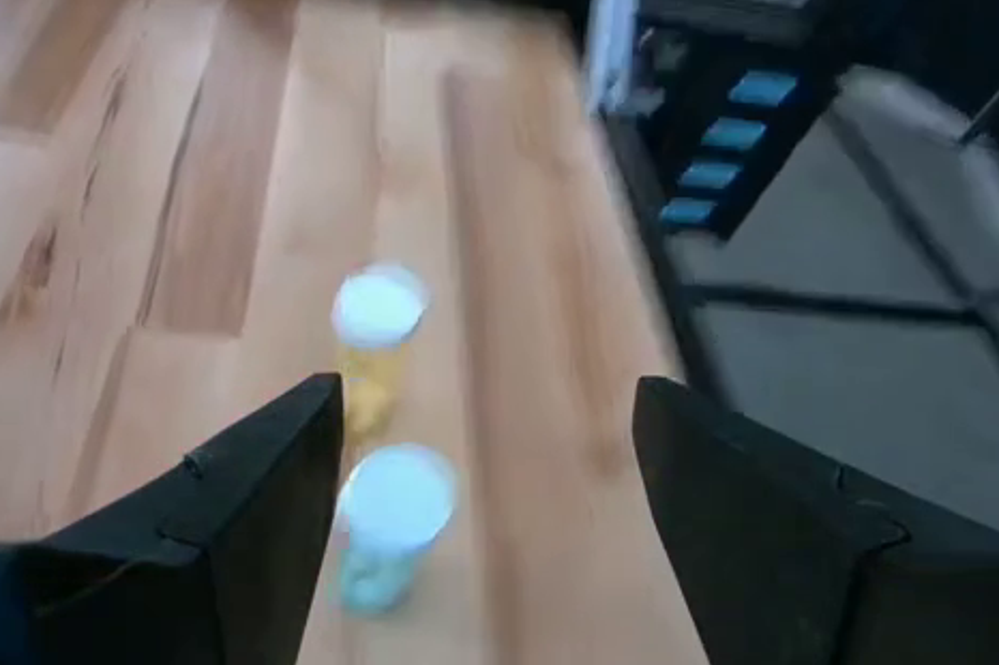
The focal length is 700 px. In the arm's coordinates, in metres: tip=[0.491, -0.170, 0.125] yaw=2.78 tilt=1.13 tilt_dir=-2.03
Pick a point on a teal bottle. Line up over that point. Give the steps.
Teal bottle: pixel (391, 520)
Spot straight below the gripper: (386, 663)
Gap right in the image ~ -0.009 m
Gap up in the image ~ 0.015 m
Image right, in the arm's axes = (cos(yaw), sin(yaw)) = (cos(2.78), sin(2.78)) = (-0.935, 0.354)
Image up, in the arm's axes = (-sin(yaw), cos(yaw)) = (-0.354, -0.935)
Move = gap right * image right + gap up * image up = -0.009 * (-0.935, 0.354) + 0.015 * (-0.354, -0.935) = (0.003, -0.017) m
Goal = tip + move = (0.491, -0.170) + (0.003, -0.017) = (0.494, -0.187) m
Distance to move = sqrt(0.003**2 + (-0.017)**2) = 0.017 m
Already lined up (within 0.02 m)? 0.017 < 0.02, so yes
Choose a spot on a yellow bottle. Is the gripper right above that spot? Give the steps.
Yellow bottle: pixel (378, 335)
Spot straight below the gripper: (386, 663)
Gap right in the image ~ -0.015 m
Gap up in the image ~ 0.071 m
Image right, in the arm's axes = (cos(yaw), sin(yaw)) = (cos(2.78), sin(2.78)) = (-0.935, 0.354)
Image up, in the arm's axes = (-sin(yaw), cos(yaw)) = (-0.354, -0.935)
Move = gap right * image right + gap up * image up = -0.015 * (-0.935, 0.354) + 0.071 * (-0.354, -0.935) = (-0.011, -0.072) m
Goal = tip + move = (0.491, -0.170) + (-0.011, -0.072) = (0.480, -0.242) m
Distance to move = sqrt((-0.011)**2 + (-0.072)**2) = 0.073 m
Lined up (within 0.02 m)? 0.073 >= 0.02, so no
